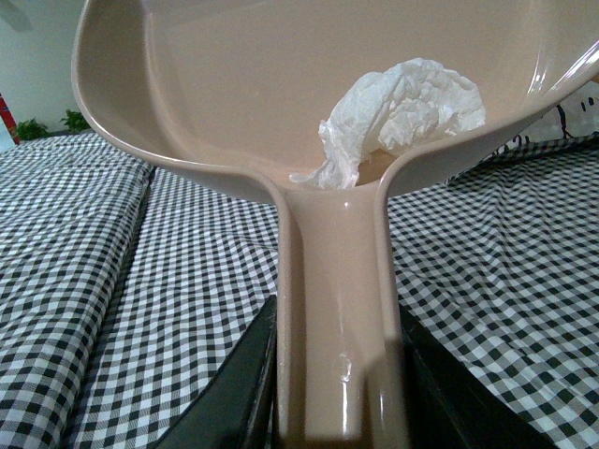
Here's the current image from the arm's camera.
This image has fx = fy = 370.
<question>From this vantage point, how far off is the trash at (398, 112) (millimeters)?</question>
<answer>129 mm</answer>
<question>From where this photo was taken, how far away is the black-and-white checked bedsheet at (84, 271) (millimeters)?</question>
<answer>535 mm</answer>
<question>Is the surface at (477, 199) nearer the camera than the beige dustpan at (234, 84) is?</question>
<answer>No</answer>
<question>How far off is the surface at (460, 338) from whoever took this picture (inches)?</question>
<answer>16.5 in</answer>
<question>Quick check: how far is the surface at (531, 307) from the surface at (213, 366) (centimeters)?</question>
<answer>38.3 cm</answer>
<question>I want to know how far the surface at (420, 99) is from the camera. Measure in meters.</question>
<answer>0.132 m</answer>
